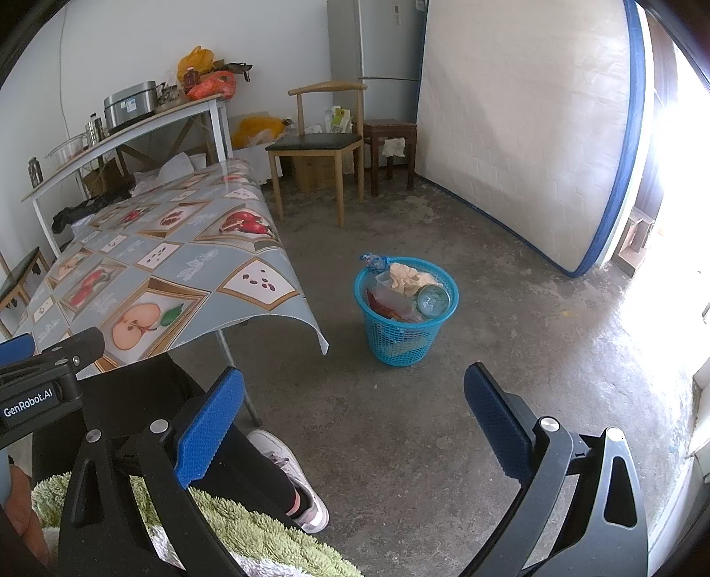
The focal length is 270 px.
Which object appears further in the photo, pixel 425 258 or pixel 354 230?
pixel 354 230

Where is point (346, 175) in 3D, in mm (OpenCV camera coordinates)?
(-37, -811, 1774)

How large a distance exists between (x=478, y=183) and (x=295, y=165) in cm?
113.8

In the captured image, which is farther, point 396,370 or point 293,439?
point 396,370

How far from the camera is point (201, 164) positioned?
1389 mm

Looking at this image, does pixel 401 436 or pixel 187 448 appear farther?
pixel 401 436

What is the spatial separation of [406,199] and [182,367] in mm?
1436

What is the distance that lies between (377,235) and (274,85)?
1.753 metres

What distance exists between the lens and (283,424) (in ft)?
1.977

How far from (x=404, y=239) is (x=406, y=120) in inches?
49.66

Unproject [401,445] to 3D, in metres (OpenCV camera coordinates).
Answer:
(0.115, 0.353, 0.556)

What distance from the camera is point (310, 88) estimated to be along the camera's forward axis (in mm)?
1176

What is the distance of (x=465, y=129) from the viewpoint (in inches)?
51.02

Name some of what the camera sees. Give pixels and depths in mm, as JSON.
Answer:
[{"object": "green can", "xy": [432, 299], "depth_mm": 560}, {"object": "waste basket", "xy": [402, 341], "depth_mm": 617}, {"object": "red wrapper", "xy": [384, 302], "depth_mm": 661}, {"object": "mattress", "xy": [523, 124], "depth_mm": 939}, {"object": "bare concrete floor", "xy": [510, 311], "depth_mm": 852}]

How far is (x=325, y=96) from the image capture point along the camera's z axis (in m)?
1.978

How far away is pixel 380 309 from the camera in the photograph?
0.672 metres

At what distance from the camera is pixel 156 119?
723 millimetres

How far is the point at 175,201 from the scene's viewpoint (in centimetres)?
50.4
